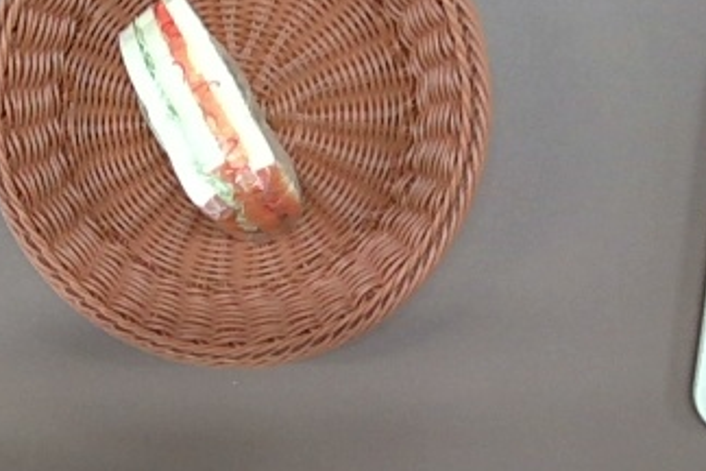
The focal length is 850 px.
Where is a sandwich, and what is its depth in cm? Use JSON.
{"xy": [208, 114], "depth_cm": 43.5}
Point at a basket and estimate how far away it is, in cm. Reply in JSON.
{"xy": [397, 230], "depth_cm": 51.9}
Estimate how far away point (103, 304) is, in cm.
51.8
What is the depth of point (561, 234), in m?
0.543
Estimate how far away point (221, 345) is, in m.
0.521
